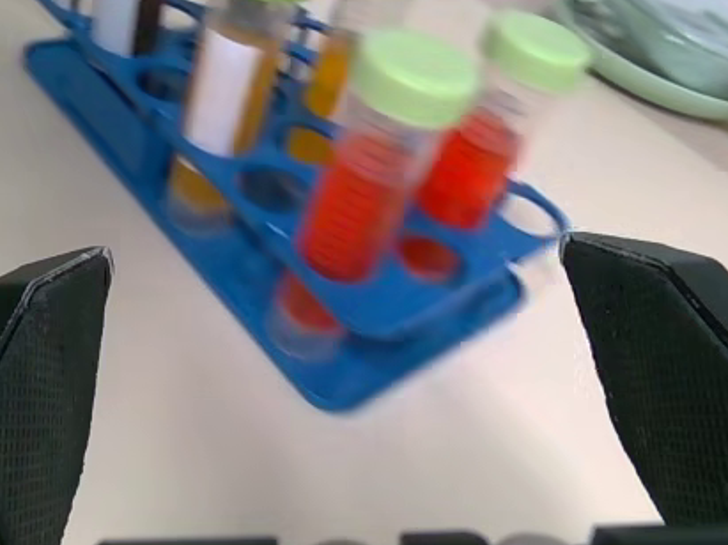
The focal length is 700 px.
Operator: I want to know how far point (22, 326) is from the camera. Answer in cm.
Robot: 6.9 centimetres.
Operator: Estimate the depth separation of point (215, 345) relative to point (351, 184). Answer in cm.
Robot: 4.0 centimetres.
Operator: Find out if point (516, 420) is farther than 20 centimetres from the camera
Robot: Yes.
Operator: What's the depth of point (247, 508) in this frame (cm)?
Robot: 20.6 centimetres.
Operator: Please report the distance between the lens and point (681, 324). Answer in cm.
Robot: 7.9 centimetres.
